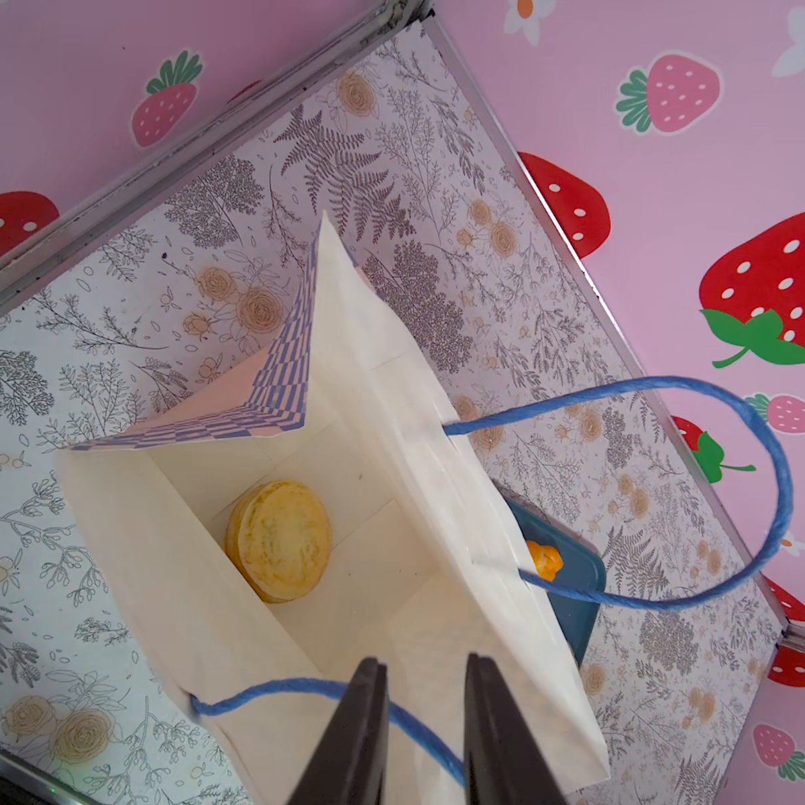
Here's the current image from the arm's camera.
Query: Test item: indicate whether the pale round bun is located left or right of the gripper.
A: left
B: right
Result: A
Query: Forward distance along the gripper's pointing direction, fingertips to the paper bag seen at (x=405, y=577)?
A: 28.8 centimetres
B: 16.3 centimetres
Result: A
Query: Which way must you shift to be aligned with the paper bag: left or right?
A: right
B: left
Result: B
Query: Moving forward 46 centimetres along where it's aimed, does the hand stay short of the pale round bun?
A: Yes
B: No
Result: B
